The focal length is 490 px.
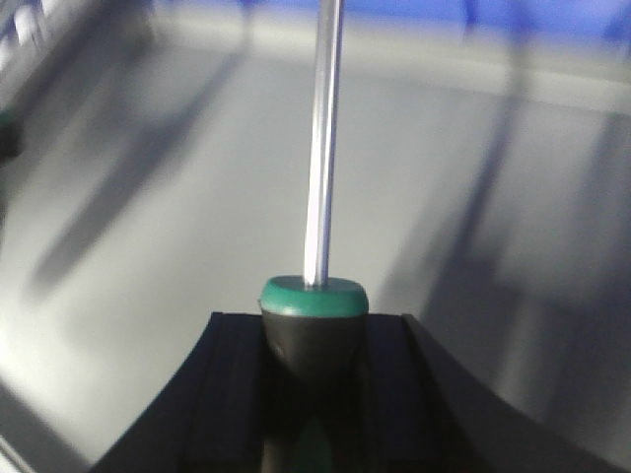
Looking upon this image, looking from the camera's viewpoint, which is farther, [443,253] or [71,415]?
[71,415]

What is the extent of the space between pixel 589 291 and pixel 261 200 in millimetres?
138

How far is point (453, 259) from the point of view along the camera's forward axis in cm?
18.8

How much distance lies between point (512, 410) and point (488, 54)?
179 millimetres

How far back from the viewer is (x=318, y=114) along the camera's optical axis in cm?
11.3

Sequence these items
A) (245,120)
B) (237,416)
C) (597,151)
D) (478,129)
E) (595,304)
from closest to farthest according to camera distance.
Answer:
(237,416), (595,304), (597,151), (478,129), (245,120)

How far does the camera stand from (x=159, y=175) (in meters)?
0.260

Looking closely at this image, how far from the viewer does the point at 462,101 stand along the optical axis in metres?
0.214

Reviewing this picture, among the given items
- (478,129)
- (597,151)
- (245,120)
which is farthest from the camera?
(245,120)

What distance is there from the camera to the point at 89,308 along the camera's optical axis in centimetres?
24.0

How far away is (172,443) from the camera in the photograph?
0.231ft

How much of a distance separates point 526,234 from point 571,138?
0.044m

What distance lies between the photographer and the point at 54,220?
27.4cm

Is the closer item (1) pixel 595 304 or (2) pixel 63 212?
(1) pixel 595 304

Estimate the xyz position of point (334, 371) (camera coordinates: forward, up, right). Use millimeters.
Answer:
(98, -31, 4)

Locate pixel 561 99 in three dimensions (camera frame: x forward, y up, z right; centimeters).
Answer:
(20.0, 4.9, 10.0)

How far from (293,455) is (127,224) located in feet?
0.620

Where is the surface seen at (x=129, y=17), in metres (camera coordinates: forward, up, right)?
(0.321, 0.132, -0.121)

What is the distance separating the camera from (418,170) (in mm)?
209

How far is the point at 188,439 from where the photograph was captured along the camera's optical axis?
0.237 feet

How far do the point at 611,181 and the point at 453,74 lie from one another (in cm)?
8.1

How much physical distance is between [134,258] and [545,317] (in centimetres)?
18.5

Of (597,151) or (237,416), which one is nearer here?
(237,416)
